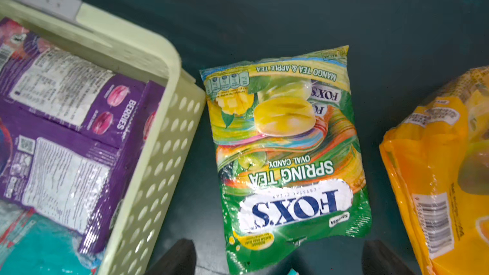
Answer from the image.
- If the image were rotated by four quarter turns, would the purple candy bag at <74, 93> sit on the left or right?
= left
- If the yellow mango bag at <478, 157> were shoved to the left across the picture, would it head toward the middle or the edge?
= the middle
